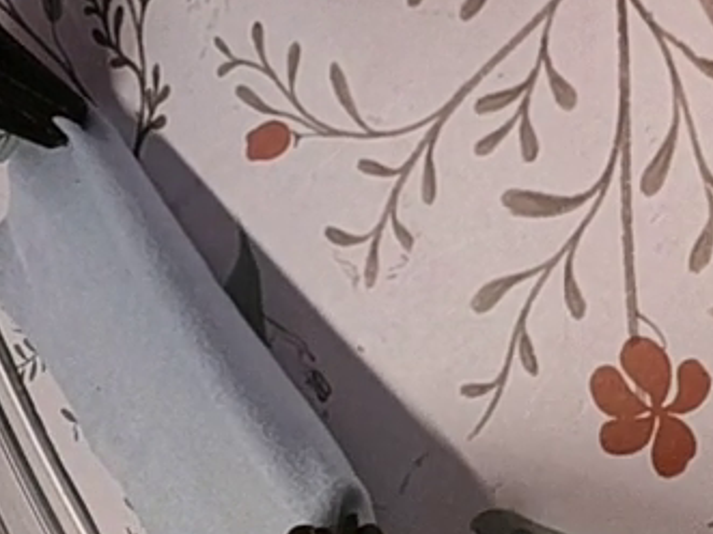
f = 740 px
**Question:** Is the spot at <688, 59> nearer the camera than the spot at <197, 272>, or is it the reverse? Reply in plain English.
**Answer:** Between the spot at <688, 59> and the spot at <197, 272>, the one that comes first in depth is the spot at <688, 59>.

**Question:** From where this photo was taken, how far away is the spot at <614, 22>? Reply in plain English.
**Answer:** The estimated depth of the spot at <614, 22> from the camera is 9.4 centimetres.

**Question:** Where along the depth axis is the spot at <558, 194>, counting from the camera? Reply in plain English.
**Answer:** Looking through the camera, the spot at <558, 194> is about 10.0 centimetres away.

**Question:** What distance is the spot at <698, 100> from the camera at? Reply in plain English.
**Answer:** In camera coordinates, the spot at <698, 100> has a depth of 8.8 centimetres.

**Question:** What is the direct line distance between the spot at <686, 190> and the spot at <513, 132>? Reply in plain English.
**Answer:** The spot at <686, 190> and the spot at <513, 132> are 2.7 centimetres apart.

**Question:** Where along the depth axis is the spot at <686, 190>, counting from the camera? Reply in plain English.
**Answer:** Along the camera's viewing axis, the spot at <686, 190> is 9.0 centimetres out.

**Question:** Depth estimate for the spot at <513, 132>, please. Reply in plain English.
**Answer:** From the look of it, the spot at <513, 132> is 10.3 centimetres from the camera.

